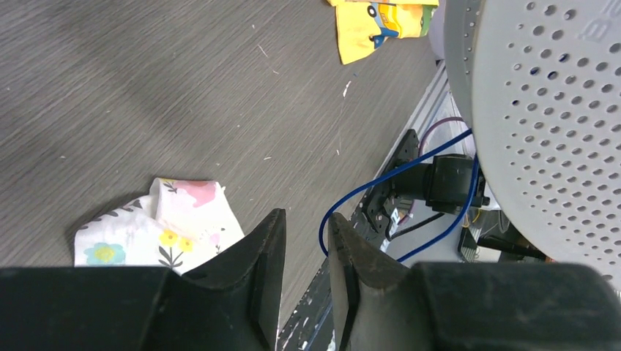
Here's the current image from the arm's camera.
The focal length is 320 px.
Would the pale grey two-disc spool seen at 546,60 get closer to the centre if the camera's view shifted left? -> no
Of the right or left border of the picture, which does the pale grey two-disc spool seen at 546,60 sit away from? -> left
Say someone nudges the white cloth seen at 173,228 straight toward the middle of the picture. Would it slide right or left? -> right
